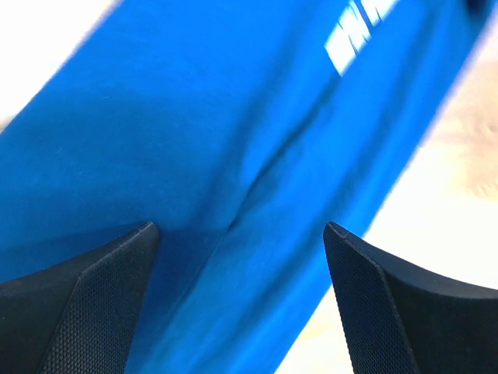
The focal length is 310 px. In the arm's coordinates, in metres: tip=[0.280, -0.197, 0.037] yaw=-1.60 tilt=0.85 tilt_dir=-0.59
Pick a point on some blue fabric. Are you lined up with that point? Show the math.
Blue fabric: pixel (206, 120)
Where the gripper would land if lowered vertically: (225, 222)
Gap right in the picture: about -0.008 m
Gap up in the picture: about 0.052 m
Picture right, in the arm's axes = (cos(yaw), sin(yaw)) = (cos(-1.60), sin(-1.60)) = (-0.029, -1.000)
Picture up, in the arm's axes = (-sin(yaw), cos(yaw)) = (1.000, -0.029)
Move = gap right * picture right + gap up * picture up = -0.008 * (-0.029, -1.000) + 0.052 * (1.000, -0.029) = (0.052, 0.006) m
Goal = tip + move = (0.280, -0.197) + (0.052, 0.006) = (0.332, -0.191) m
Length of the move = sqrt(0.052^2 + 0.006^2) = 0.052 m
Lined up (within 0.02 m)? 0.052 >= 0.02, so no
